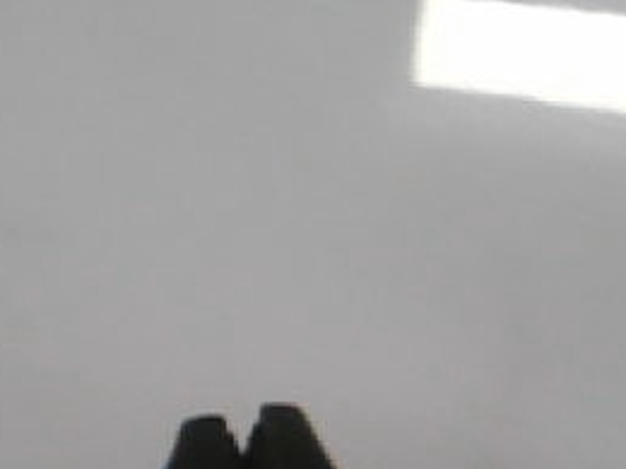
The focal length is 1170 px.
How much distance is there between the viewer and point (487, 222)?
0.773 feet

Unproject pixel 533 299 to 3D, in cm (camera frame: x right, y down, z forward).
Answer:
(4.2, 1.2, 22.9)

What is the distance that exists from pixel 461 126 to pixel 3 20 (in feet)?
0.366

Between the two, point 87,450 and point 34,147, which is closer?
point 87,450

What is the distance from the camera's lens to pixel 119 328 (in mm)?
242

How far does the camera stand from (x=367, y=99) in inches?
9.82

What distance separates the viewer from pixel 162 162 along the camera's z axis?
0.253 metres

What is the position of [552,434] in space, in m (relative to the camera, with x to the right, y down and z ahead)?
(0.044, 0.036, 0.221)

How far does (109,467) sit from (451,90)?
10.4cm

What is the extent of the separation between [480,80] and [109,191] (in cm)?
8.2

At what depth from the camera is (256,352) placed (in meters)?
0.235

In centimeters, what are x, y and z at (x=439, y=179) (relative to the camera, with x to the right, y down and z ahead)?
(2.6, -1.1, 24.0)

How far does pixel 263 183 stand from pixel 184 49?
0.039 metres

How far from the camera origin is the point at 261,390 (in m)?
0.233

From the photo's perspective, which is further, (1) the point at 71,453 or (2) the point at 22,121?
(2) the point at 22,121

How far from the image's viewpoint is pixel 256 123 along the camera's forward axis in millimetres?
252

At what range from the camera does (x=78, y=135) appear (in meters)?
0.260

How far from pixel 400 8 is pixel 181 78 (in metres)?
0.050

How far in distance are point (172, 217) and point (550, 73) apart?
84 mm

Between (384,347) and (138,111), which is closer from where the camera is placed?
(384,347)

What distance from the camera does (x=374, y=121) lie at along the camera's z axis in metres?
0.247
